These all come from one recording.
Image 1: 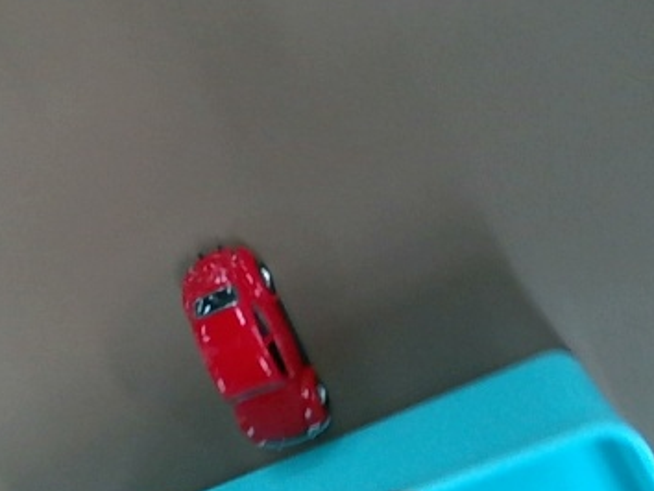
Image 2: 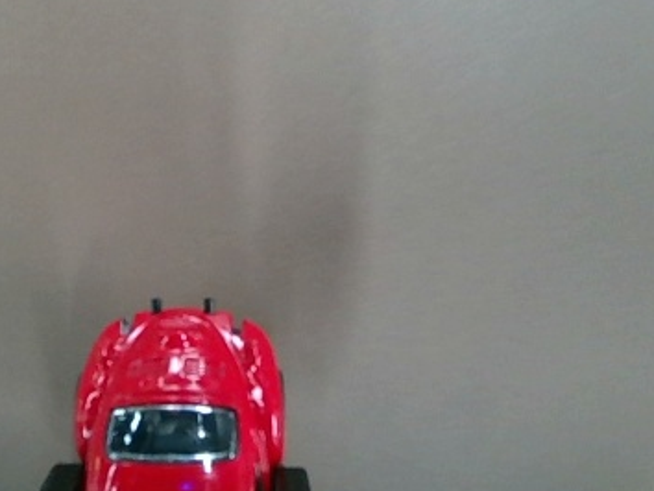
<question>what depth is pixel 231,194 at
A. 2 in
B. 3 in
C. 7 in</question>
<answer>C</answer>
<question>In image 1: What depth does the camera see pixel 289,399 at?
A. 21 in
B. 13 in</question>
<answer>B</answer>
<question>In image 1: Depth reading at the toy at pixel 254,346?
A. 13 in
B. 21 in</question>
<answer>A</answer>
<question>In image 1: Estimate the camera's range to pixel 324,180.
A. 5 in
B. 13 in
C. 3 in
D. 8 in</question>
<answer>B</answer>
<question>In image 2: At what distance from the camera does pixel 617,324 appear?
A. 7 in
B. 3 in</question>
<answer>A</answer>
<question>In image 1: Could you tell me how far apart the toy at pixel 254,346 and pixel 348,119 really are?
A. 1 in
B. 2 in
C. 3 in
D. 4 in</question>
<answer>D</answer>
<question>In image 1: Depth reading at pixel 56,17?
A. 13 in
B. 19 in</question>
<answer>A</answer>
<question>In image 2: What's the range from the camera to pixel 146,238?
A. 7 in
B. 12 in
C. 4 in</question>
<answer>A</answer>
